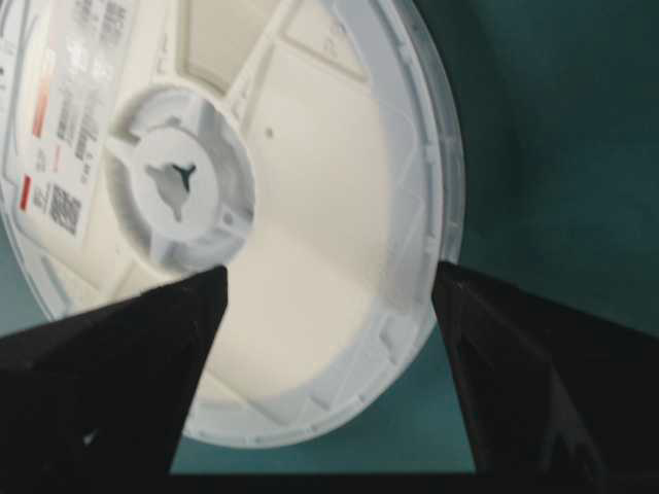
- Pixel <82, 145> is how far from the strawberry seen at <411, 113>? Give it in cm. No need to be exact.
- Not in the image
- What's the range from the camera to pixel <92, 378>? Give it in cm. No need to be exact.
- 10 centimeters
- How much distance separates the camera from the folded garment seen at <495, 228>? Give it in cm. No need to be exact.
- No folded garment visible
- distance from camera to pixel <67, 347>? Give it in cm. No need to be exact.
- 10 centimeters
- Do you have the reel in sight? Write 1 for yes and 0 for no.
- 1
